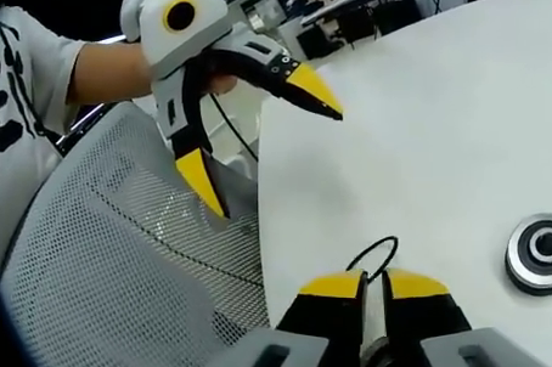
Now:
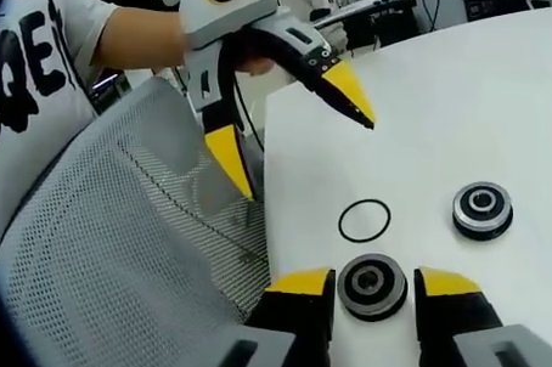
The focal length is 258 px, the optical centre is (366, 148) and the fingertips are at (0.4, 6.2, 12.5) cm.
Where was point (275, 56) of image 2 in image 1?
[237, 71]
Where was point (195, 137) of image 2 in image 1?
[167, 165]
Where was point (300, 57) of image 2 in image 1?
[263, 67]
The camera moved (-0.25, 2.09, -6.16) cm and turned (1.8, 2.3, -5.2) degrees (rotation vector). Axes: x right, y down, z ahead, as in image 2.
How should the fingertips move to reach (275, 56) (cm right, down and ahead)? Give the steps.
In image 1: (237, 71)
Lens distortion: too large to triangulate
Depth ≈ 18.1 cm
Right of the camera ≈ -7.1 cm
Down from the camera ≈ -7.1 cm
From the fingertips = (right, down, depth) - fingertips = (-7.1, -7.1, 18.1) - (0.4, 6.2, 12.5) = (-7.5, -13.3, 5.6) cm
Is that point where the fingertips would close? no
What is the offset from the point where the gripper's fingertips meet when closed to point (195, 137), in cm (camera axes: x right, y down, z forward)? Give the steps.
In image 1: (167, 165)
Lens distortion: too large to triangulate
Depth ≈ 25.0 cm
Right of the camera ≈ -19.9 cm
Down from the camera ≈ -1.2 cm
From the fingertips = (right, down, depth) - fingertips = (-19.9, -1.2, 25.0) - (0.4, 6.2, 12.5) = (-20.3, -7.4, 12.5) cm
Is that point where the fingertips would close? no
